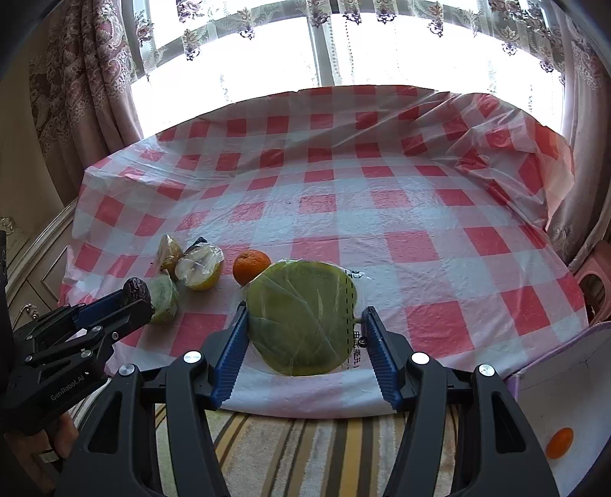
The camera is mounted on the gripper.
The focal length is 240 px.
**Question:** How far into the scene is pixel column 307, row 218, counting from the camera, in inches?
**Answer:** 12.7 in

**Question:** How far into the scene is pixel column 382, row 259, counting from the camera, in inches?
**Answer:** 9.6 in

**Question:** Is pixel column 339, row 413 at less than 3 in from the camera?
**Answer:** nope

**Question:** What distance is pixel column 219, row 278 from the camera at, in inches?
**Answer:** 9.6 in

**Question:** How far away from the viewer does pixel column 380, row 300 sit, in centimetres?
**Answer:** 20.7 cm

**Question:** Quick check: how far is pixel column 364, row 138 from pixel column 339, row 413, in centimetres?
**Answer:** 53.4 cm

